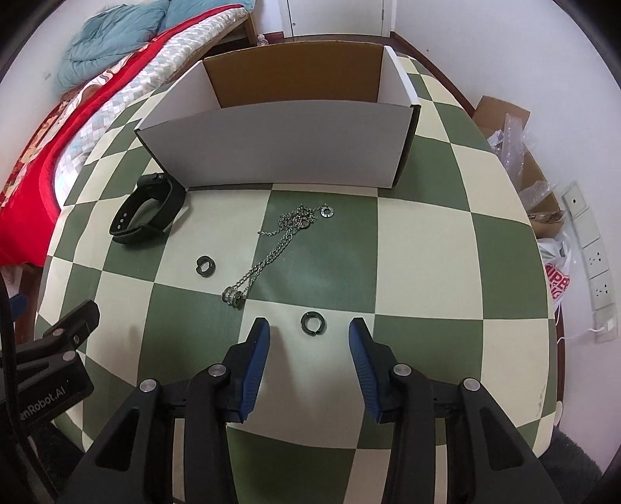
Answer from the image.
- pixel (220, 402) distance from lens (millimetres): 63
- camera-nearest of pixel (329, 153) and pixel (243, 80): pixel (329, 153)
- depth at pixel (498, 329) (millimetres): 117
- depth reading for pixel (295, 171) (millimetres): 156
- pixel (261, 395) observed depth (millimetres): 119
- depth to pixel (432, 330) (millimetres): 124
